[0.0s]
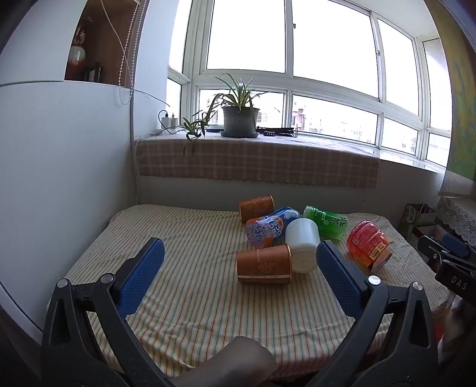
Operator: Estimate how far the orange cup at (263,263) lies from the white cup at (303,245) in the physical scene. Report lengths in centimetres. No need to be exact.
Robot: 8 centimeters
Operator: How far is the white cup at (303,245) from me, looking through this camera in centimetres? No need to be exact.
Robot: 29 centimeters
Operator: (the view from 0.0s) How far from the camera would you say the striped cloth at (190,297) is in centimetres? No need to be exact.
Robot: 24 centimeters
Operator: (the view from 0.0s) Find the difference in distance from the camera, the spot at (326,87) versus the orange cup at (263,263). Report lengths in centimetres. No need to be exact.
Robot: 86 centimeters
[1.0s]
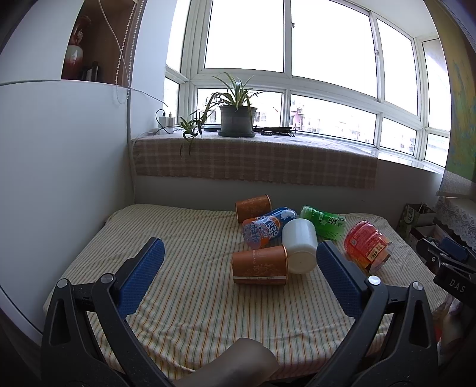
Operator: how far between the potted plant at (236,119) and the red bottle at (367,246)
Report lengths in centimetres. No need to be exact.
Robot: 56 centimeters
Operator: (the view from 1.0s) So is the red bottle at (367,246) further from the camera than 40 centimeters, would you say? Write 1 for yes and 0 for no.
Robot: 0
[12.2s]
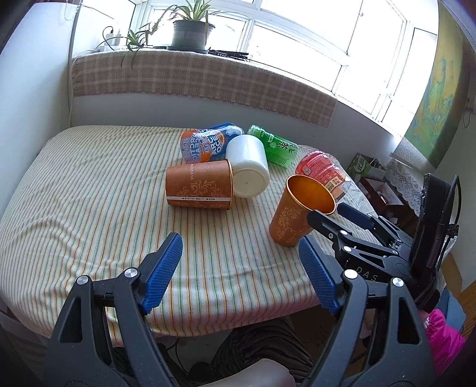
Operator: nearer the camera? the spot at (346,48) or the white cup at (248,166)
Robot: the white cup at (248,166)
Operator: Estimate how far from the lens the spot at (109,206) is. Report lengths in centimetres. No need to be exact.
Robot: 21 centimeters
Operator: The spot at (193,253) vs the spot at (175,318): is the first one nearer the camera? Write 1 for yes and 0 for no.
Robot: 0
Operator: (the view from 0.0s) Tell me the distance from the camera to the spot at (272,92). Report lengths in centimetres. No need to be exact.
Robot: 120 centimeters
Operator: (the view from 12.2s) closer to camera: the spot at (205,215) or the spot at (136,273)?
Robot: the spot at (136,273)
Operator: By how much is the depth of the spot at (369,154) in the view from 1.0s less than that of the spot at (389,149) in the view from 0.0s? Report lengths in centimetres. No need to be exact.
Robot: 66 centimeters
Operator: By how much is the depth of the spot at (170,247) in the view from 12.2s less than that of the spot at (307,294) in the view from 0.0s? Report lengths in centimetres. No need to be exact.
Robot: 16 centimeters
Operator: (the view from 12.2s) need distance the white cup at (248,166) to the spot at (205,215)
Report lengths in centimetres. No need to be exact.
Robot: 9 centimeters
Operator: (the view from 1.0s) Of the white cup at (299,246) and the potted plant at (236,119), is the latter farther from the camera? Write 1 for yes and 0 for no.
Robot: 1
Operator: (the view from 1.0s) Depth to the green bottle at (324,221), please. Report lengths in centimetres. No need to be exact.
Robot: 39 centimeters
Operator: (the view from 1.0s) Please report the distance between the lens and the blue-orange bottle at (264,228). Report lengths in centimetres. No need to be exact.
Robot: 35 centimeters
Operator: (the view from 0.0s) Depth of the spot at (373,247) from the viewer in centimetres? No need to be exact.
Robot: 27 centimeters
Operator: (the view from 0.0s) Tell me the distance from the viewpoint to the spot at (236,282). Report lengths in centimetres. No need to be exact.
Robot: 28 centimeters
